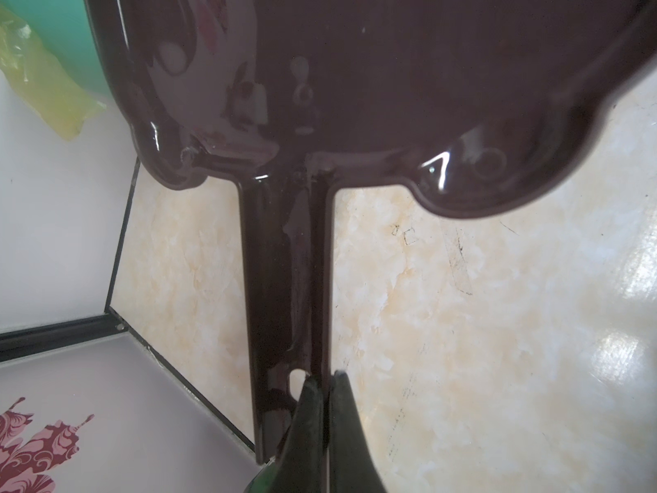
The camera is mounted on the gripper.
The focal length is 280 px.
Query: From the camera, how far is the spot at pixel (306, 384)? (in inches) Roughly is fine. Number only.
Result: 3
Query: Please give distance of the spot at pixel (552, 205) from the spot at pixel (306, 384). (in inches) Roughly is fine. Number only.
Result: 9
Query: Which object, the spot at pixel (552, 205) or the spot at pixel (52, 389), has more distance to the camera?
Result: spot at pixel (52, 389)
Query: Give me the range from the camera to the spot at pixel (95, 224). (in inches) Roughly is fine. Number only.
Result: 19
